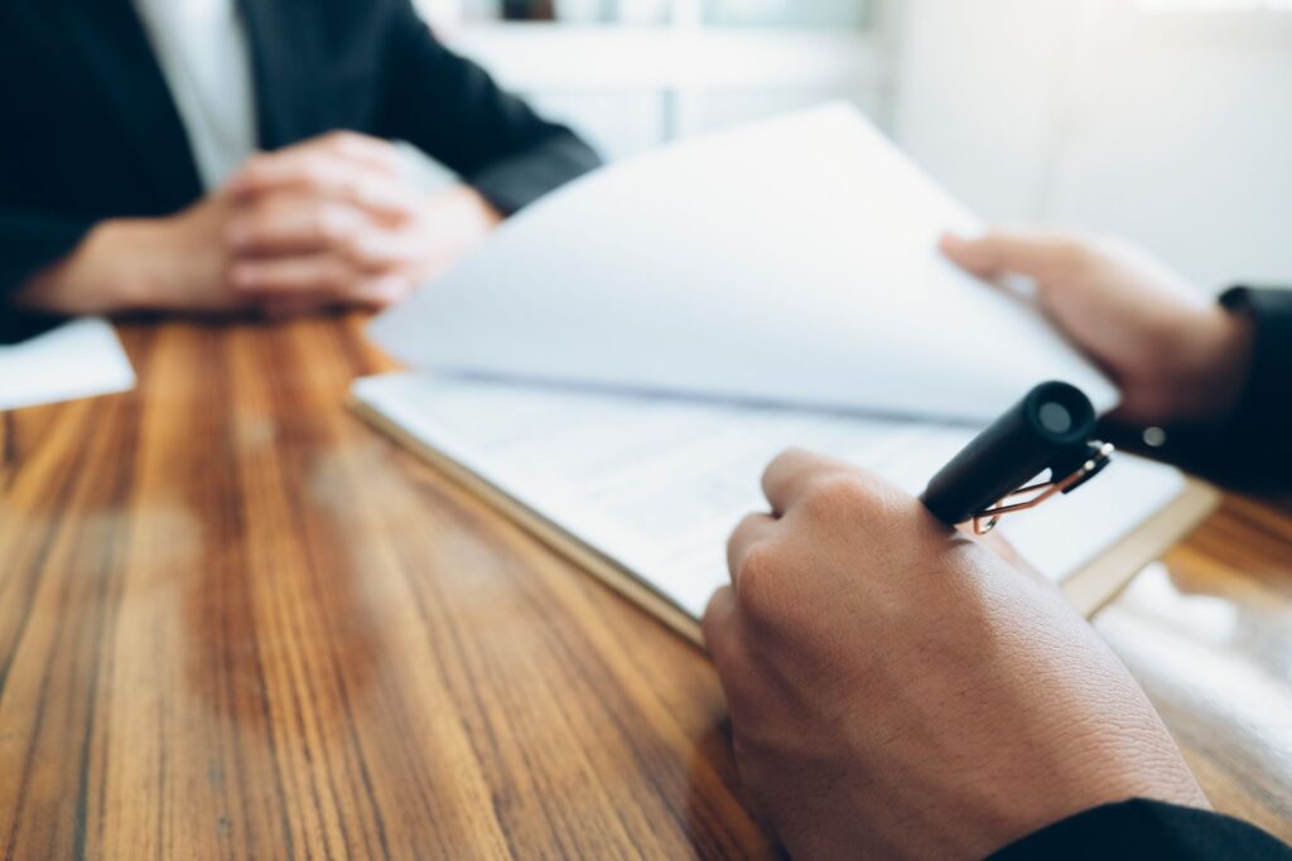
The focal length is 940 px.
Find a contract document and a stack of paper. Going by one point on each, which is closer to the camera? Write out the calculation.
Contract document: at (709, 478), depth ~ 31.3 cm
Stack of paper: at (736, 358), depth ~ 36.5 cm
Comparison: 31.3 < 36.5
Answer: contract document
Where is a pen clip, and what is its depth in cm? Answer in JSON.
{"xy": [1045, 488], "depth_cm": 18.9}
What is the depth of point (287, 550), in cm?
28.4
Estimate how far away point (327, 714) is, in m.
0.220
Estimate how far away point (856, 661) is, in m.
0.193
